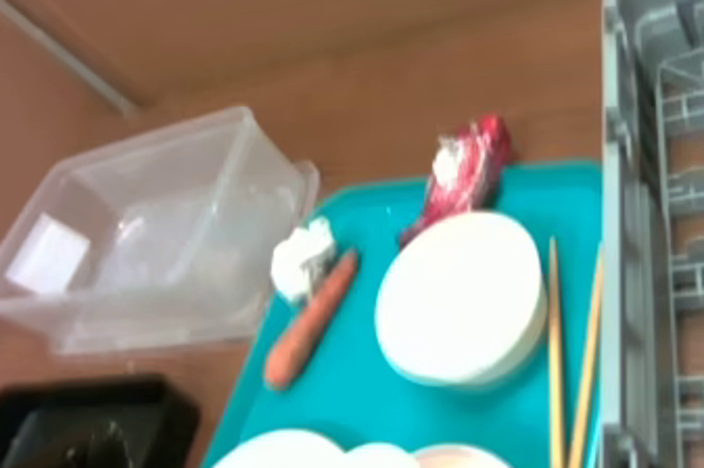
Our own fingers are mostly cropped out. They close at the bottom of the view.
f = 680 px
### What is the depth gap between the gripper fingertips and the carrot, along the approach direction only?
About 352 mm, forward only.

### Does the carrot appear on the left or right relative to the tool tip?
The carrot? left.

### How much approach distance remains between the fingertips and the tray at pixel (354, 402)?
315 mm along the approach axis.

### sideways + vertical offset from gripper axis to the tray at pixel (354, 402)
To center the tray at pixel (354, 402) on the tool axis, the gripper moves 72 mm to the left and 256 mm down.

